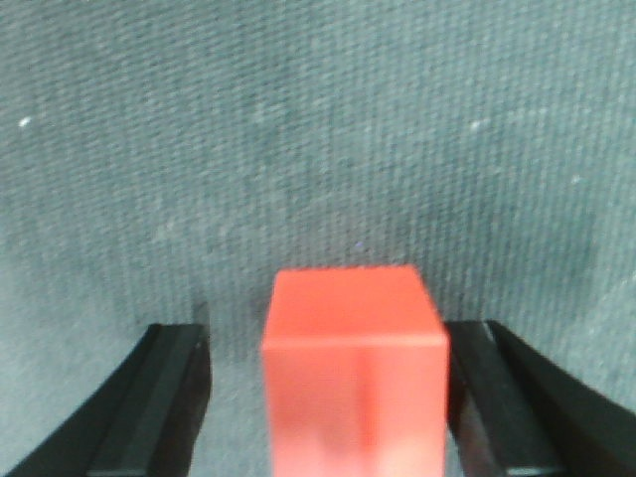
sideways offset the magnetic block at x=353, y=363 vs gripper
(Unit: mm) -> Right by 6mm
